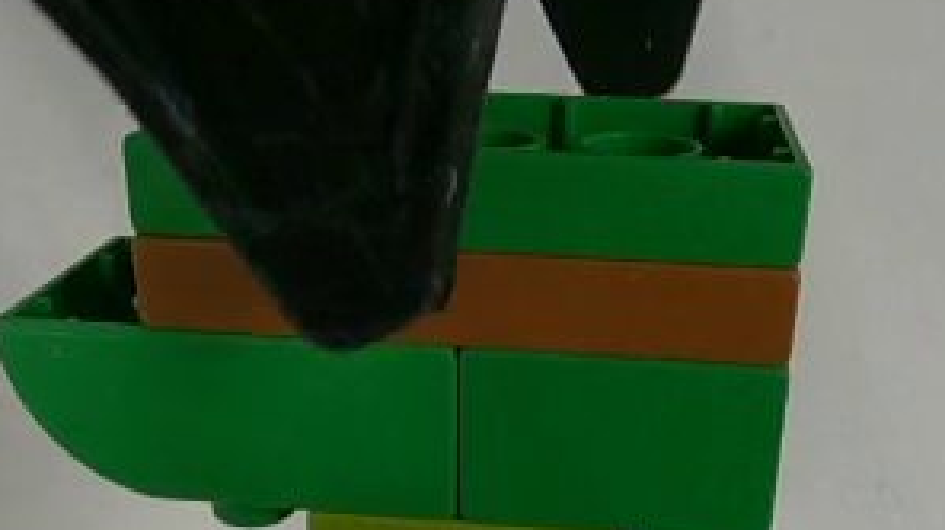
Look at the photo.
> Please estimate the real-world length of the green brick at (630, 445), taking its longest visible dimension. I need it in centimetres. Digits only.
3
